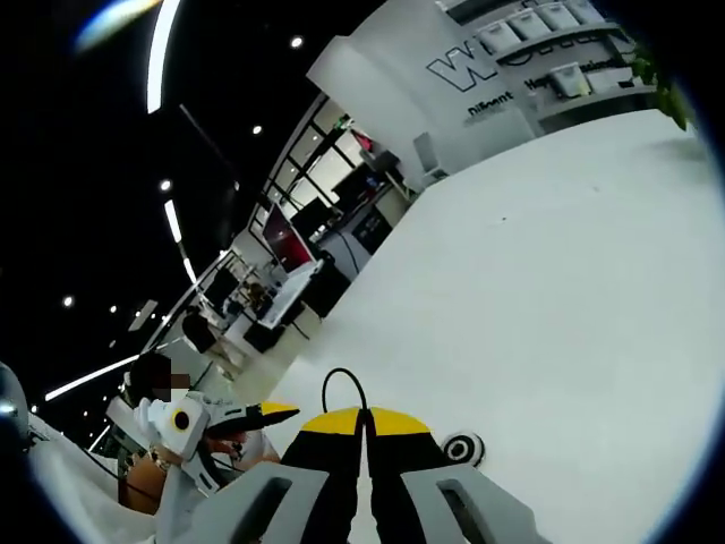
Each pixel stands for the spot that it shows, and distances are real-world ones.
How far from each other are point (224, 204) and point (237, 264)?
1507 millimetres

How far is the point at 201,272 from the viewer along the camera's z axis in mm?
4527

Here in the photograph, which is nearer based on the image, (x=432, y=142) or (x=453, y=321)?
(x=453, y=321)

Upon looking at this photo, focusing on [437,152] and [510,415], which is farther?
[437,152]

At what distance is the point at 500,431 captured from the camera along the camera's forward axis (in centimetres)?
16.9

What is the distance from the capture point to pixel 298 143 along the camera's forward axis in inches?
130.34

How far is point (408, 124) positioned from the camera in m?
1.849

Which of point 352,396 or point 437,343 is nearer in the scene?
point 437,343

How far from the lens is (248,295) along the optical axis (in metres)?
3.889

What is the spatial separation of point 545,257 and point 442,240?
0.291 m

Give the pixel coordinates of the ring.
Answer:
(343, 371)

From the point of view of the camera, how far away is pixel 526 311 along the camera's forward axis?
0.809 ft

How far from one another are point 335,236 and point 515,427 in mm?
2067

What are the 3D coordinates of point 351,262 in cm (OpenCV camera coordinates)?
(-12.3, -24.0, 215.3)

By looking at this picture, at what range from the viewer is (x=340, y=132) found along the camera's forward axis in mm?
2898

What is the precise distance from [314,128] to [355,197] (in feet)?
5.045

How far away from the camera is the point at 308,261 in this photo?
73.6 cm

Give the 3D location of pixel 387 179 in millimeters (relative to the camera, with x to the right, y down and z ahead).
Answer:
(243, -1177, 2385)
